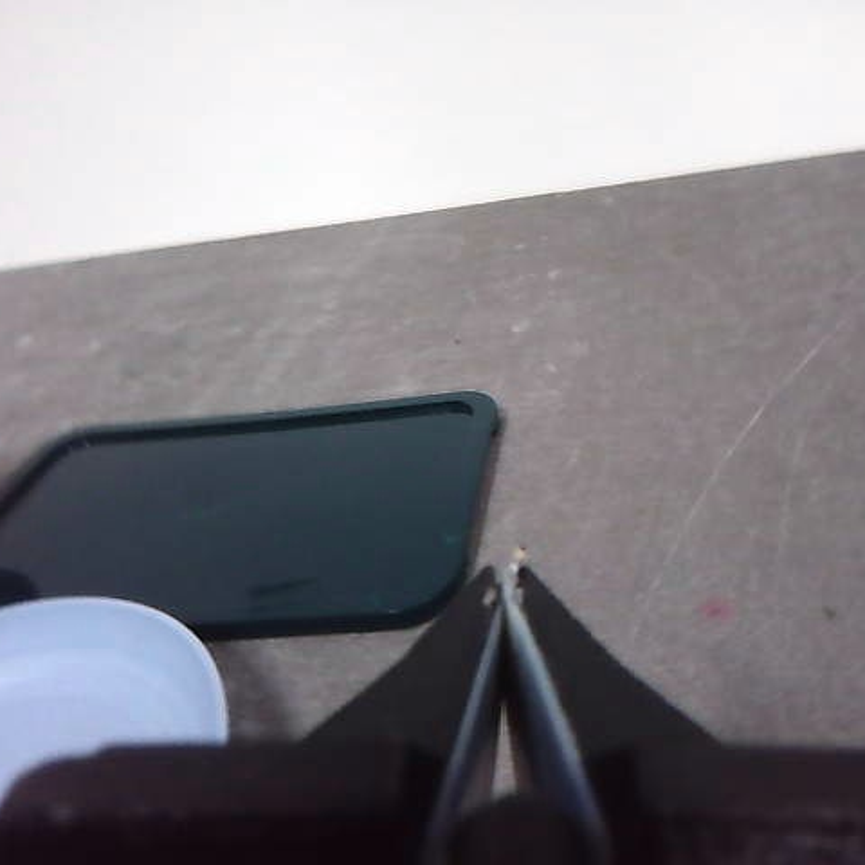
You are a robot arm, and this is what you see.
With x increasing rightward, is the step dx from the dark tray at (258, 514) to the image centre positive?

yes

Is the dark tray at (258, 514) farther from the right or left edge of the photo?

right

